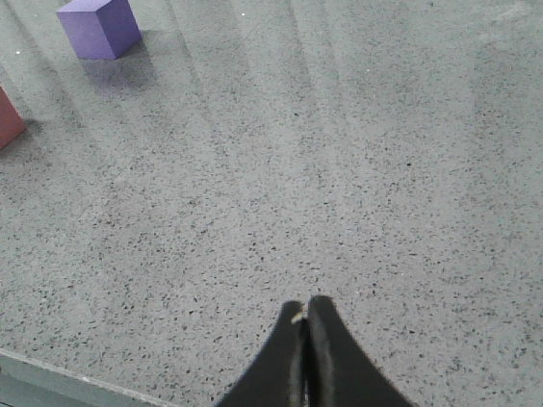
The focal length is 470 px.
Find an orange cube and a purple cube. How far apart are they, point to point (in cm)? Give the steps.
Orange cube: pixel (12, 124), depth ≈ 45.9 cm
Purple cube: pixel (99, 24), depth ≈ 56.2 cm
Gap in the image plane ≈ 14.1 cm
Depth gap = 56.2 − 45.9 = 10.3 cm
Distance = √(gap in the image plane² + depth gap²) = √(14.1² + 10.3²) = 17.5 cm
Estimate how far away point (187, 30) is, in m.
0.622
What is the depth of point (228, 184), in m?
0.362
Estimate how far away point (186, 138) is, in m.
0.422
